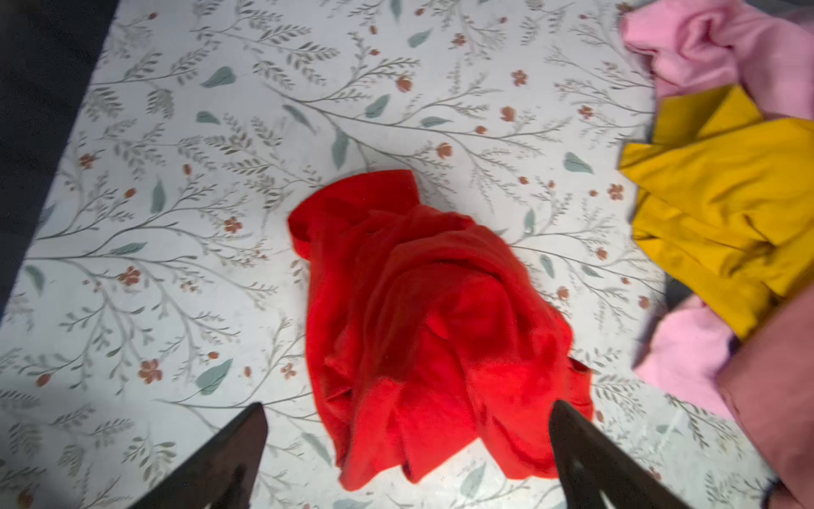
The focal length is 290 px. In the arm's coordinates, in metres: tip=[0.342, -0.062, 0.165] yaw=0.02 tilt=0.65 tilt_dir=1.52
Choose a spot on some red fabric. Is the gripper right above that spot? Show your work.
Red fabric: pixel (419, 386)
Going straight down, the gripper lands at: (400, 388)
Offset right in the image ~ 0.015 m
Offset up in the image ~ -0.012 m
Image right, in the arm's axes = (cos(yaw), sin(yaw)) = (cos(0.02), sin(0.02)) = (1.000, 0.020)
Image up, in the arm's axes = (-sin(yaw), cos(yaw)) = (-0.020, 1.000)
Move = offset right * image right + offset up * image up = 0.015 * (1.000, 0.020) + (-0.012) * (-0.020, 1.000) = (0.015, -0.012) m
New position = tip + move = (0.342, -0.062) + (0.015, -0.012) = (0.357, -0.074) m
Length of the move = sqrt(0.015**2 + (-0.012)**2) = 0.019 m
Lined up (within 0.02 m)? 0.019 < 0.02, so yes
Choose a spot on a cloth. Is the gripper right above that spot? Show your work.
Cloth: pixel (713, 43)
Going straight down, the gripper lands at: (400, 388)
Offset right in the image ~ 0.310 m
Offset up in the image ~ 0.269 m
Image right, in the arm's axes = (cos(yaw), sin(yaw)) = (cos(0.02), sin(0.02)) = (1.000, 0.020)
Image up, in the arm's axes = (-sin(yaw), cos(yaw)) = (-0.020, 1.000)
Move = offset right * image right + offset up * image up = 0.310 * (1.000, 0.020) + 0.269 * (-0.020, 1.000) = (0.305, 0.275) m
New position = tip + move = (0.342, -0.062) + (0.305, 0.275) = (0.647, 0.213) m
Length of the move = sqrt(0.305**2 + 0.275**2) = 0.411 m
Lined up (within 0.02 m)? 0.411 >= 0.02, so no
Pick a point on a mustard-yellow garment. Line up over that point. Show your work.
Mustard-yellow garment: pixel (722, 174)
Going straight down, the gripper lands at: (400, 388)
Offset right in the image ~ 0.269 m
Offset up in the image ~ 0.134 m
Image right, in the arm's axes = (cos(yaw), sin(yaw)) = (cos(0.02), sin(0.02)) = (1.000, 0.020)
Image up, in the arm's axes = (-sin(yaw), cos(yaw)) = (-0.020, 1.000)
Move = offset right * image right + offset up * image up = 0.269 * (1.000, 0.020) + 0.134 * (-0.020, 1.000) = (0.266, 0.139) m
New position = tip + move = (0.342, -0.062) + (0.266, 0.139) = (0.608, 0.077) m
Length of the move = sqrt(0.266**2 + 0.139**2) = 0.300 m
Lined up to begin with (within 0.02 m)? 0.300 >= 0.02, so no
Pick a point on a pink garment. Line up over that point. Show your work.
Pink garment: pixel (688, 356)
Going straight down, the gripper lands at: (400, 388)
Offset right in the image ~ 0.257 m
Offset up in the image ~ -0.006 m (measured parallel to the ground, though from here the point appears above the landing spot)
Image right, in the arm's axes = (cos(yaw), sin(yaw)) = (cos(0.02), sin(0.02)) = (1.000, 0.020)
Image up, in the arm's axes = (-sin(yaw), cos(yaw)) = (-0.020, 1.000)
Move = offset right * image right + offset up * image up = 0.257 * (1.000, 0.020) + (-0.006) * (-0.020, 1.000) = (0.257, -0.001) m
New position = tip + move = (0.342, -0.062) + (0.257, -0.001) = (0.599, -0.063) m
Length of the move = sqrt(0.257**2 + (-0.001)**2) = 0.257 m
Lined up to begin with (within 0.02 m)? 0.257 >= 0.02, so no
